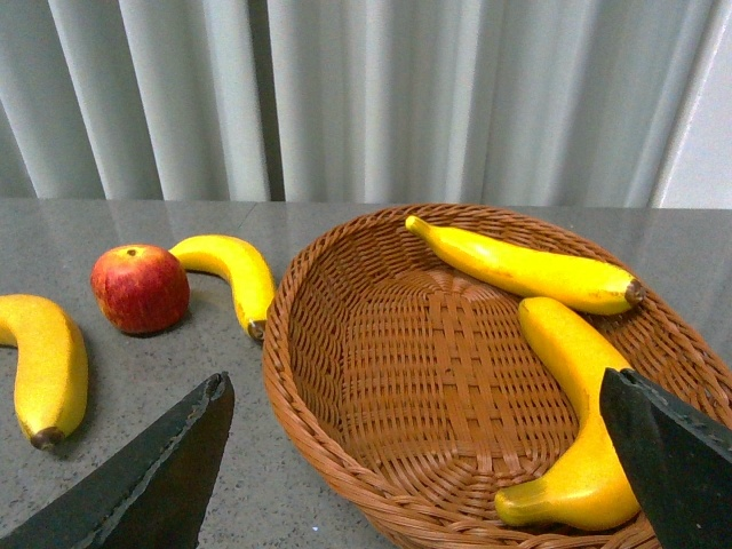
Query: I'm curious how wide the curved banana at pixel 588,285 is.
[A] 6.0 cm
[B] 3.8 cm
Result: [B] 3.8 cm
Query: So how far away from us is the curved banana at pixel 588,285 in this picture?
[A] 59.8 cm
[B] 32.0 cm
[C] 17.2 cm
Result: [B] 32.0 cm
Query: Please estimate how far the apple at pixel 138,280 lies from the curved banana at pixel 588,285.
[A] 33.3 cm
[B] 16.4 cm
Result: [A] 33.3 cm
